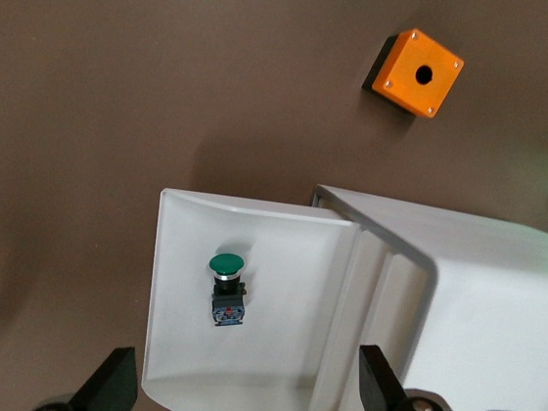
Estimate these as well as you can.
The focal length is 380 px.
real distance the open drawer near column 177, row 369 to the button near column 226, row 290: 13.6 centimetres
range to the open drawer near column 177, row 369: 46.4 centimetres
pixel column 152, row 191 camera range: 48.5 centimetres
